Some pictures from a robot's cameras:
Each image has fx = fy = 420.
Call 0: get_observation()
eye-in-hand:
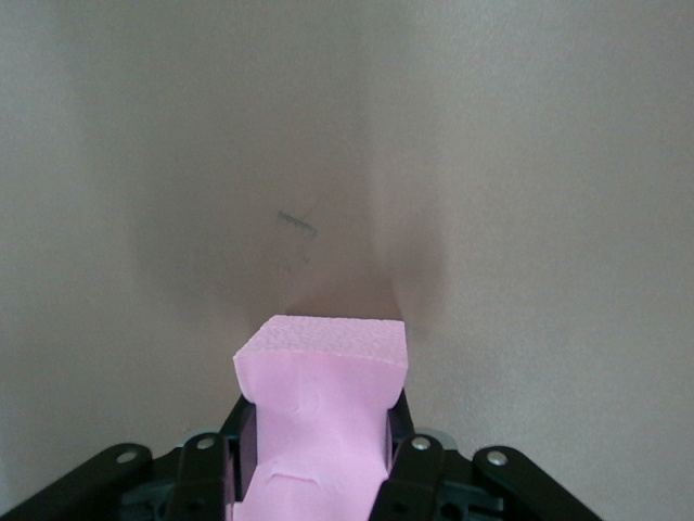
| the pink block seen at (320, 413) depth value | 137 mm |
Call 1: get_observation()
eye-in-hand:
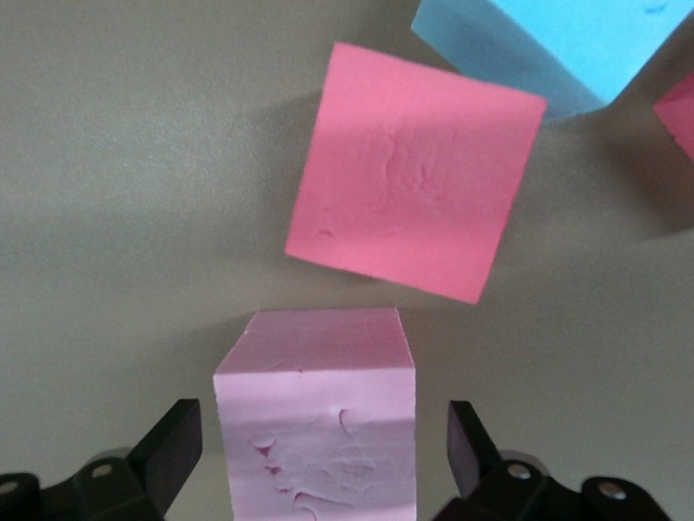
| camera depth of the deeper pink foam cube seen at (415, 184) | 117 mm |
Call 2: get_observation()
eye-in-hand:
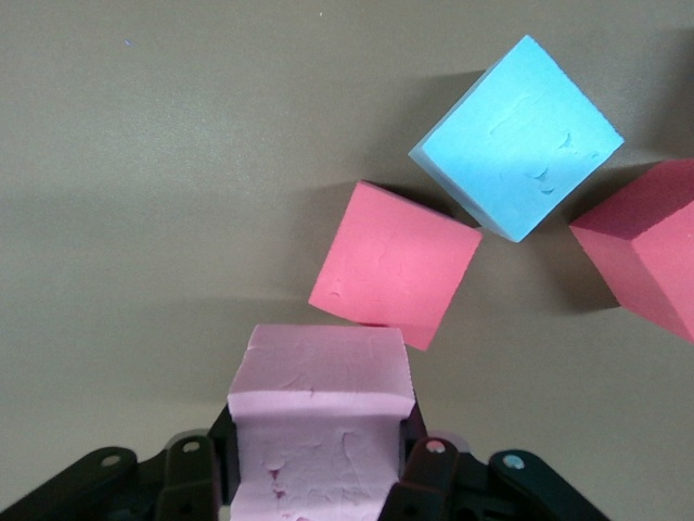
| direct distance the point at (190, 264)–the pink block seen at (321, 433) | 162 mm |
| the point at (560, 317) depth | 250 mm |
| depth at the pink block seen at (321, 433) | 128 mm |
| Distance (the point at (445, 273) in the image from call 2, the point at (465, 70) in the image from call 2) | 116 mm |
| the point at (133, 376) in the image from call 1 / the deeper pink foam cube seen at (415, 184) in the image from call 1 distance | 163 mm |
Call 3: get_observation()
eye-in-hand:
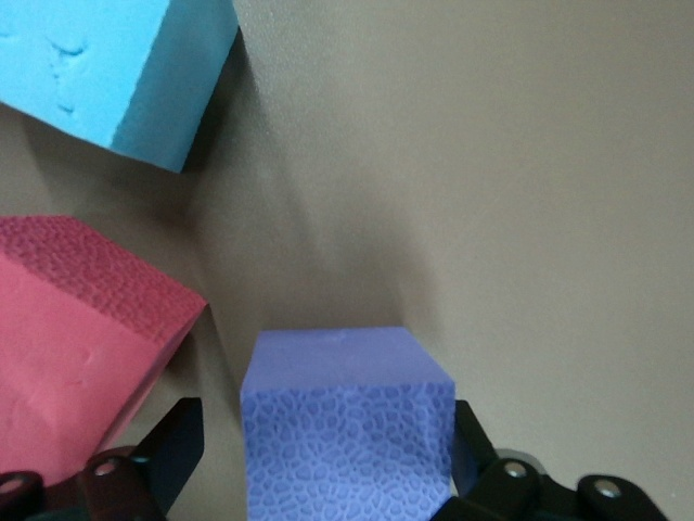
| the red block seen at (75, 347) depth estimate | 106 mm |
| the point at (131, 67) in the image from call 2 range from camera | 231 mm |
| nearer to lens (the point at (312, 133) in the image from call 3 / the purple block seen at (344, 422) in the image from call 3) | the purple block seen at (344, 422) in the image from call 3 |
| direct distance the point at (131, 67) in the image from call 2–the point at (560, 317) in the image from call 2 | 285 mm |
